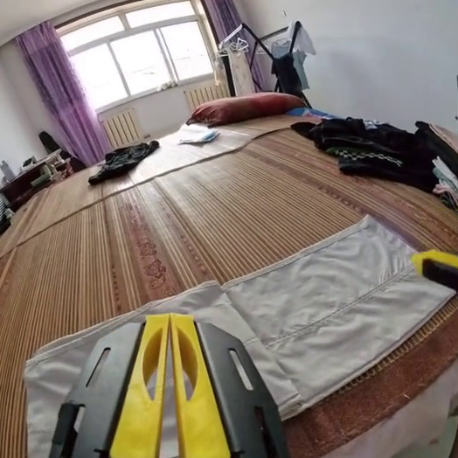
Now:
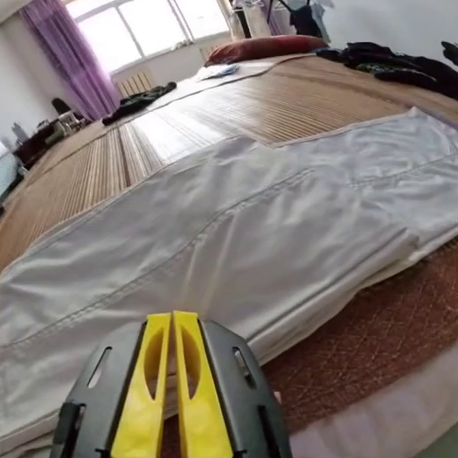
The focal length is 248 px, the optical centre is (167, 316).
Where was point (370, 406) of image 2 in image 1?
out of view
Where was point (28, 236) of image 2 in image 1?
[29, 320]
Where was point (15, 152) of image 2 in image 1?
[1, 190]
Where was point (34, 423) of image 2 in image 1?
out of view
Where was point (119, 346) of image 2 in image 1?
moved
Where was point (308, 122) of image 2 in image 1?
[266, 243]
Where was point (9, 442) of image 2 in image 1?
out of view
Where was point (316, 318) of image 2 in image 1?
hidden
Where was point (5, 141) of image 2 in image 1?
out of view
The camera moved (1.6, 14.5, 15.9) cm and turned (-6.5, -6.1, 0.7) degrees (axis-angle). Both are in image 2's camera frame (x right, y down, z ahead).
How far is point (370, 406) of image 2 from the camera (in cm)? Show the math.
Same point in image 1: out of view, so can't triangulate
Depth ≈ 13.6 cm
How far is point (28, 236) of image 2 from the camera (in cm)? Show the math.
Same point in image 1: (29, 320)
Lens distortion: too large to triangulate
Depth ≈ 56.4 cm
